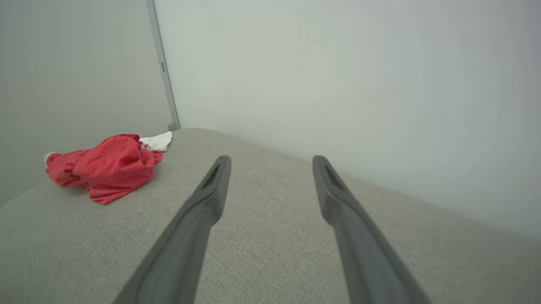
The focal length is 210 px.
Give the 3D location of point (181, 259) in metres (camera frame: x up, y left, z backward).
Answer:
(-0.033, 0.026, -0.061)

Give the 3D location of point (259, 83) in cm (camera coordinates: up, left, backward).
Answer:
(21.4, 3.2, -66.4)

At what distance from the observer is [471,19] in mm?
350

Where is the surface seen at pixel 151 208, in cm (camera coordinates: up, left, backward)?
(-9.4, 18.8, -32.5)

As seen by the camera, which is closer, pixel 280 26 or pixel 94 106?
pixel 280 26

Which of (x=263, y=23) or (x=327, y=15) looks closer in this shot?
(x=327, y=15)

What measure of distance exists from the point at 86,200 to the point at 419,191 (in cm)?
71.3

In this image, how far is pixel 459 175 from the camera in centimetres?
44.5

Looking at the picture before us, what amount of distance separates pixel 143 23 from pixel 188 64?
230 millimetres

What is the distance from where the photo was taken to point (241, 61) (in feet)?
2.208

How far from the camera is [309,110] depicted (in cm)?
59.8

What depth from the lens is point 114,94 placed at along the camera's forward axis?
782 mm

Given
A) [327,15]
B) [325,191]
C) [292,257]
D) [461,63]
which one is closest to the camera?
[325,191]

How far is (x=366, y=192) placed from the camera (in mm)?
381

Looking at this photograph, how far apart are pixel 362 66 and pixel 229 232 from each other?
456 mm

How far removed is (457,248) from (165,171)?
0.503m

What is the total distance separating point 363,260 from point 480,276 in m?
0.314

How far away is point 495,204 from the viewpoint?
42.5 cm

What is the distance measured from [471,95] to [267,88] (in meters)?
0.488

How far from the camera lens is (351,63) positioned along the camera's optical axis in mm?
491

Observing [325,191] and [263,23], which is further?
[263,23]

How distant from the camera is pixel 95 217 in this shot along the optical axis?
315 millimetres

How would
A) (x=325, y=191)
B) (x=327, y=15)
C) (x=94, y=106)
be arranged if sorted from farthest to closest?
(x=94, y=106) → (x=327, y=15) → (x=325, y=191)
